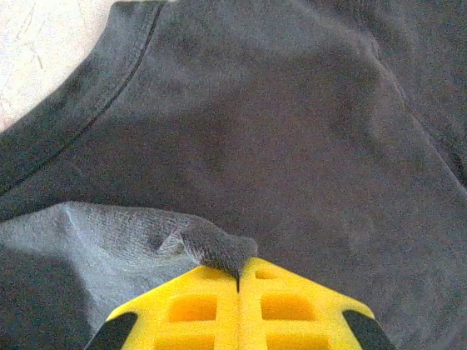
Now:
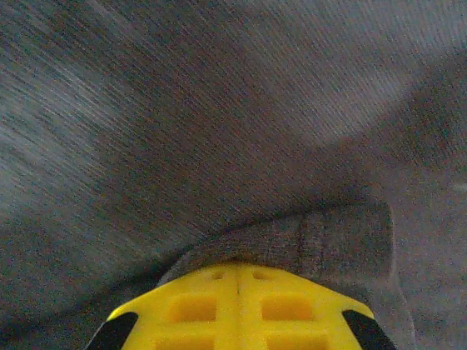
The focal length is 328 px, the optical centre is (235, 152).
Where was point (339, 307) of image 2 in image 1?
on the gripper
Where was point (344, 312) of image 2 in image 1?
on the gripper
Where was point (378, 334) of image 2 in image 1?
on the gripper
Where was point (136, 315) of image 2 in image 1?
on the gripper
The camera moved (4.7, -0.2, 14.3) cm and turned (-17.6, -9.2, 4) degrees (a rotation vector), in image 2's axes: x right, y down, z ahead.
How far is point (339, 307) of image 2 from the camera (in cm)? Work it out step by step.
Same point in image 1: it moves with the camera, so can't triangulate
Estimated depth ≈ 6.4 cm
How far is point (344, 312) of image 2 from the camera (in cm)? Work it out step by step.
Same point in image 1: it moves with the camera, so can't triangulate
Estimated depth ≈ 6.2 cm
